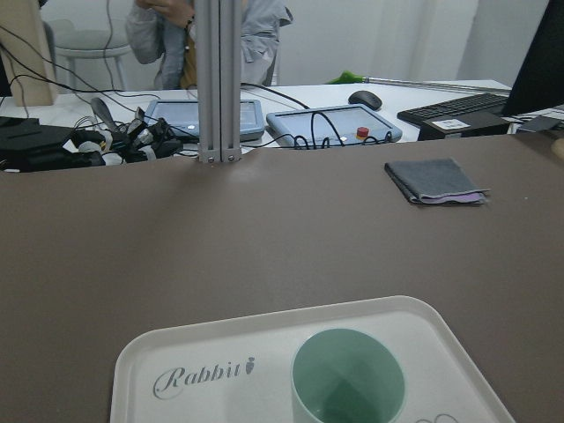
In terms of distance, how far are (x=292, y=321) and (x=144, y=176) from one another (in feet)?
1.157

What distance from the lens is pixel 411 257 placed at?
1.654ft

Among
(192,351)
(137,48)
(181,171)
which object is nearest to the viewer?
(192,351)

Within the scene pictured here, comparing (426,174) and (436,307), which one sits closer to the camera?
(436,307)

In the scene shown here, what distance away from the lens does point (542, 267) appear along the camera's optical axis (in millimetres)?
502

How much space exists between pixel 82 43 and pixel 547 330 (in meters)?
2.168

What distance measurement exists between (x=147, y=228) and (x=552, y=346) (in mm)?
467

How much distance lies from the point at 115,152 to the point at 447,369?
727 millimetres

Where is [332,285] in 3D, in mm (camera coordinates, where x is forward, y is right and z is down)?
(455, 56, 80)

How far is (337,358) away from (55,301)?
29.1cm

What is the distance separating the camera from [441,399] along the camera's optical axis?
0.348 meters

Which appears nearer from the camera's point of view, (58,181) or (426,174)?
(58,181)

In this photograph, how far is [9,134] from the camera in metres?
0.669

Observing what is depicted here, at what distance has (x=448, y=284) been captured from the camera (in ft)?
1.537

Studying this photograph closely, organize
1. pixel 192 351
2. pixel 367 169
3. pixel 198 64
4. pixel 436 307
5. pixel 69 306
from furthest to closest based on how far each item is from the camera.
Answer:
pixel 367 169
pixel 198 64
pixel 436 307
pixel 69 306
pixel 192 351

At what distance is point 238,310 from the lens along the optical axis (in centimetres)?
41.8

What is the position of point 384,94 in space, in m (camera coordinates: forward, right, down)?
(1.369, 0.341, -0.398)

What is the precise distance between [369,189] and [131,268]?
1.201 ft

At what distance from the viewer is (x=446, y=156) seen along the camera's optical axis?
29.60 inches

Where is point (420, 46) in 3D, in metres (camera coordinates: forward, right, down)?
(2.518, 0.850, -1.032)

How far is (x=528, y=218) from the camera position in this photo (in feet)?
1.948

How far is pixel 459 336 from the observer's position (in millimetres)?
406

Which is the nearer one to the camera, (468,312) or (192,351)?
(192,351)
